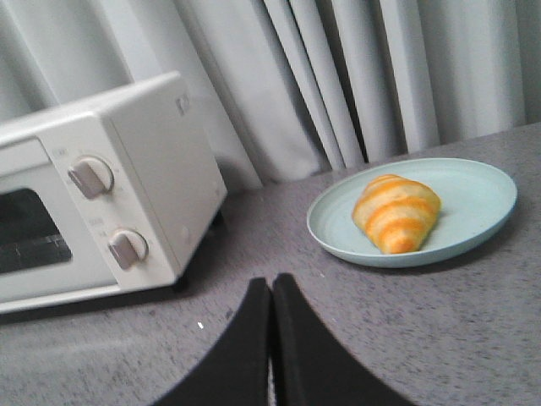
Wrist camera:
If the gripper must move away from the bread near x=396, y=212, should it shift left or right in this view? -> left
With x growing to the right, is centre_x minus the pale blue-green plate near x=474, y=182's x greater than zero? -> no
